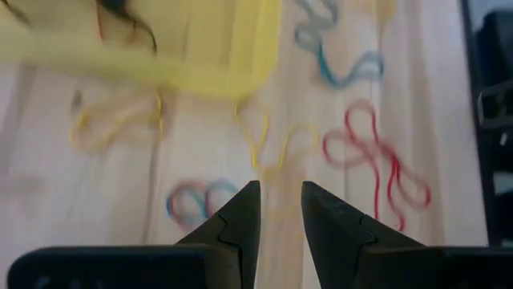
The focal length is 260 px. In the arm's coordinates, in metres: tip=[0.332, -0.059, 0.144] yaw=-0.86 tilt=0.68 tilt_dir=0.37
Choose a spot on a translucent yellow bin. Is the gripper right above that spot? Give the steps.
Translucent yellow bin: at (216, 34)
Going straight down, the gripper lands at: (232, 208)
Offset right in the picture ≈ -0.024 m
Offset up in the picture ≈ 0.173 m
Picture right, in the arm's axes = (cos(yaw), sin(yaw)) = (cos(-0.86), sin(-0.86)) = (0.652, -0.758)
Picture up, in the arm's axes = (-sin(yaw), cos(yaw)) = (0.758, 0.652)
Move = offset right · picture right + offset up · picture up = -0.024 · (0.652, -0.758) + 0.173 · (0.758, 0.652) = (0.115, 0.131) m
New position = tip + move = (0.332, -0.059) + (0.115, 0.131) = (0.447, 0.072) m
Length of the move = √(0.115² + 0.131²) = 0.174 m
Lined up (within 0.02 m)? 0.174 ≥ 0.02, so no
